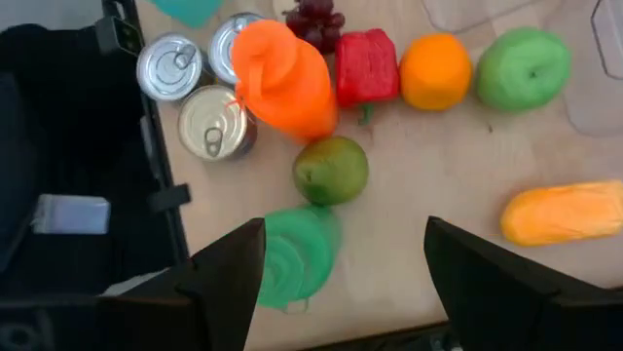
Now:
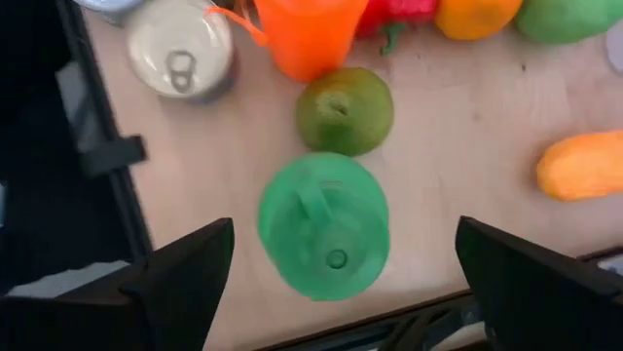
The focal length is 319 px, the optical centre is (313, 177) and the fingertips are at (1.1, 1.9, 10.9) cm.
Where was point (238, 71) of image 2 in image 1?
[255, 139]
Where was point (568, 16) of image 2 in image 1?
[509, 93]
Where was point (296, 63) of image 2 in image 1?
[290, 137]
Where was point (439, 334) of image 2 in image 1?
out of view
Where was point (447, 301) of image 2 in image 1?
[421, 330]
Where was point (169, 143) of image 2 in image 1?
[206, 190]
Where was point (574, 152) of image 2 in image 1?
[531, 202]
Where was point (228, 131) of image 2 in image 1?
[248, 181]
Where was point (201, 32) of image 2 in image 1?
[228, 114]
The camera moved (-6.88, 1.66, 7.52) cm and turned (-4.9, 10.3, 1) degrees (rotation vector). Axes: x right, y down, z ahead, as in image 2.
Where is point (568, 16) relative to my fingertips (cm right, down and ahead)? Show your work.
Same point in image 1: (509, 93)
Lens distortion: small
With the camera's turn undone = (509, 93) rotated by (4.9, -10.3, -1) degrees = (439, 69)
Parallax in x = 439 − 568 = -129 px
Pixels from centre = 439 − 313 = 126 px
Depth = (focal length × move right − pixels from centre × move ahead) / parallax = (319 × (-6.88) − 126 × 7.52) / (-129) = (-2194.72 − 947.52) / (-129) = -3142.24 / (-129) = 24.4 cm
Right of the camera ≈ 19.7 cm
Down from the camera ≈ -12.5 cm
From the fingertips = (right, down, depth) − fingertips = (19.7, -12.5, 24.4) − (1.1, 1.9, 10.9) = (18.6, -14.4, 13.5) cm
Is that point where the fingertips would close? no
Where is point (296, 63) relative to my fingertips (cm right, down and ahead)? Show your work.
Same point in image 1: (290, 137)
Lens distortion: small
With the camera's turn undone = (290, 137) rotated by (4.9, -10.3, -1) degrees = (229, 108)
Parallax in x = 229 − 296 = -67 px
Pixels from centre = 229 − 313 = -84 px
Depth = (focal length × move right − pixels from centre × move ahead) / parallax = (319 × (-6.88) − (-84) × 7.52) / (-67) = (-2194.72 − (-631.68)) / (-67) = -1563.04 / (-67) = 23.3 cm
Right of the camera = (x − centre x) × depth / focal length = (296 − 313) × 23.3 / 319 = -1.2 cm
Down from the camera = (y − centre y) × depth / focal length = (63 − 177) × 23.3 / 319 = -8.3 cm
From the fingertips = (right, down, depth) − fingertips = (-1.2, -8.3, 23.3) − (1.1, 1.9, 10.9) = (-2.3, -10.2, 12.4) cm
Is that point where the fingertips would close? no
